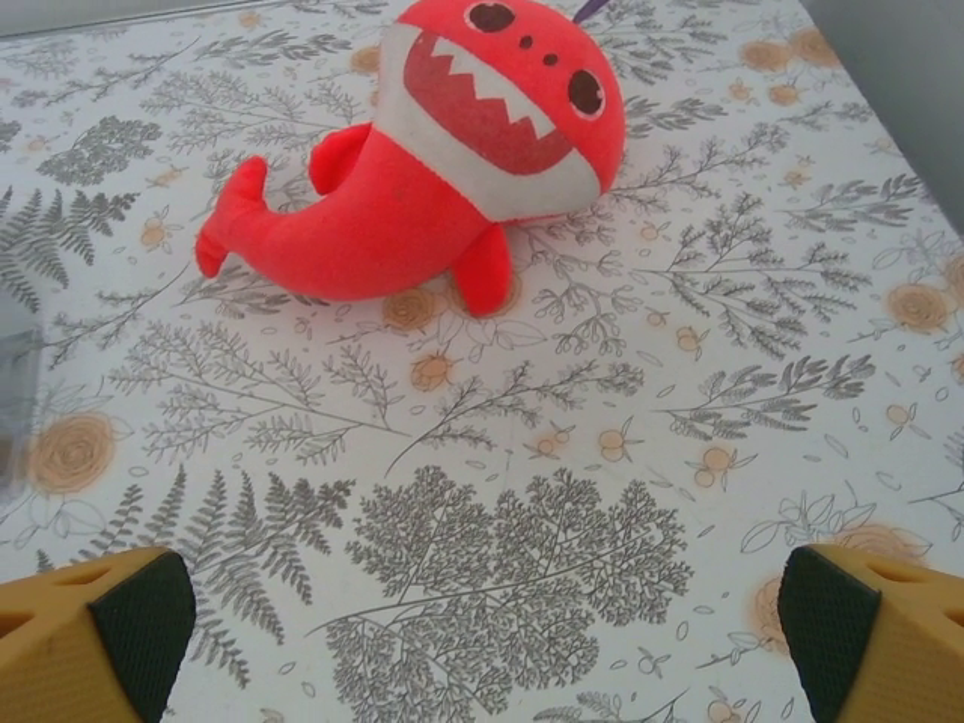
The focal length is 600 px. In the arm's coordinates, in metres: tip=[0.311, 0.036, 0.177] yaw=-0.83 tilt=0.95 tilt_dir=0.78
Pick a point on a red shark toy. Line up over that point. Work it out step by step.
Red shark toy: pixel (439, 151)
Where the gripper would land: (510, 635)
Offset right in the image: about -0.024 m
Offset up in the image: about 0.190 m
Image right, in the arm's axes = (cos(yaw), sin(yaw)) = (cos(-0.83), sin(-0.83)) = (0.675, -0.738)
Image up, in the arm's axes = (-sin(yaw), cos(yaw)) = (0.738, 0.675)
Move = offset right * image right + offset up * image up = -0.024 * (0.675, -0.738) + 0.190 * (0.738, 0.675) = (0.124, 0.146) m
Goal = tip + move = (0.311, 0.036) + (0.124, 0.146) = (0.435, 0.182) m
Length of the move = sqrt(0.124^2 + 0.146^2) = 0.192 m
Already lined up (within 0.02 m)? 0.192 >= 0.02, so no
